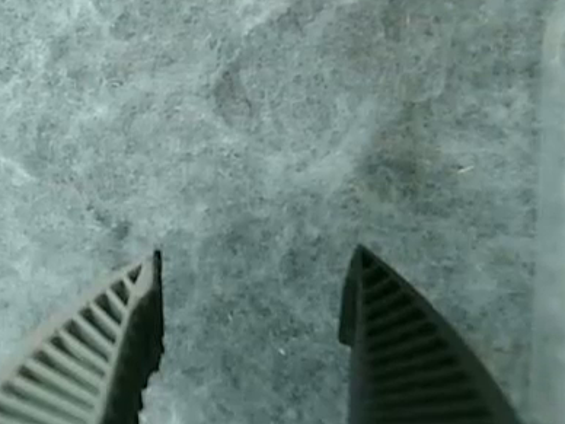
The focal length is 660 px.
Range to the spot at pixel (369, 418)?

92 millimeters.

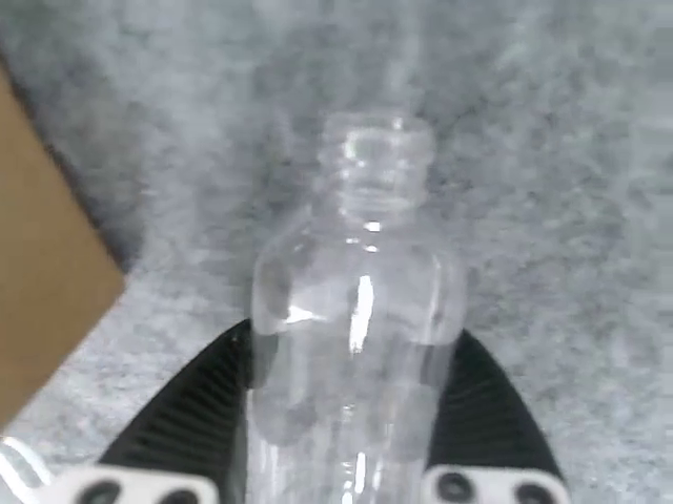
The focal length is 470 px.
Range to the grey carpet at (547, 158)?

105 millimeters.

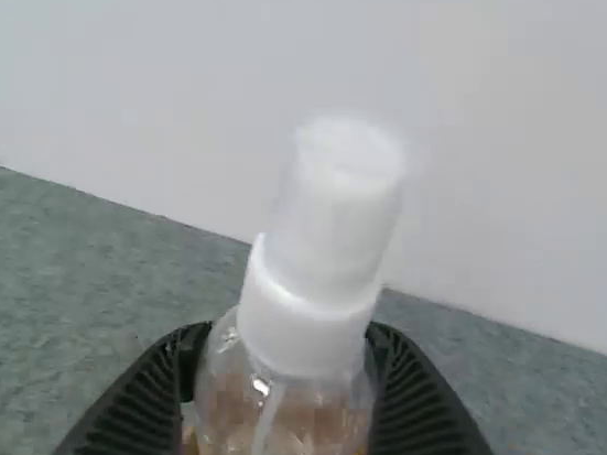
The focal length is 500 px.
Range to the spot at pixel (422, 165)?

476 millimeters.

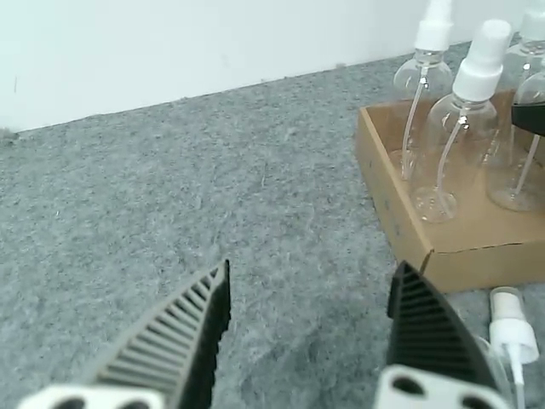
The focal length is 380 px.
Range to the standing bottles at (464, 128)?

251 millimeters.

